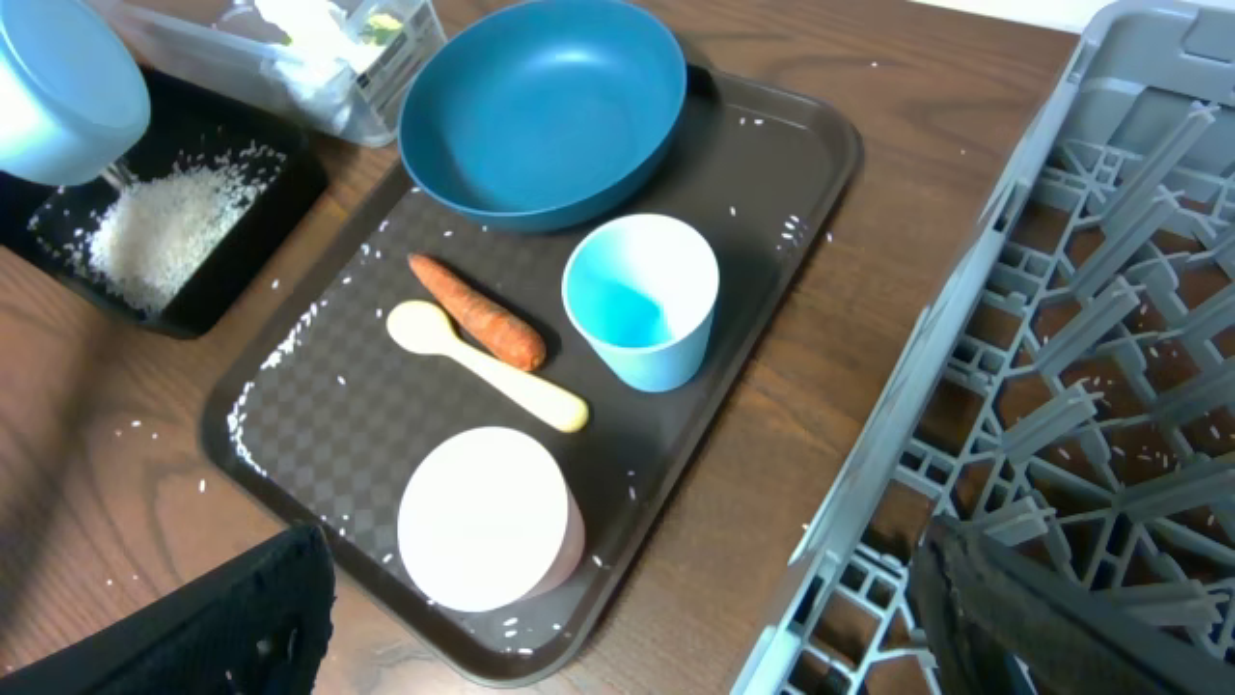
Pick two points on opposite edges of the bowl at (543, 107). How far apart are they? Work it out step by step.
Physical span ≈ 19.2 cm
Edge pixels: (402, 115), (678, 115)
Span in the image = 678 − 402 = 276 px
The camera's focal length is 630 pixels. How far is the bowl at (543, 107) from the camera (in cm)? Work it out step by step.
Distance = focal length × physical span ÷ span in the image = 630 × 19.2 ÷ 276 = 43.8 cm
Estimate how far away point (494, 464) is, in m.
0.27
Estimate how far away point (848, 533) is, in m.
0.23
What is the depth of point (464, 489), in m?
0.27
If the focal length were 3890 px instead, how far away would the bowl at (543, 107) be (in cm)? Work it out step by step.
Distance = focal length × physical span ÷ span in the image = 3890 × 19.2 ÷ 276 = 270.6 cm
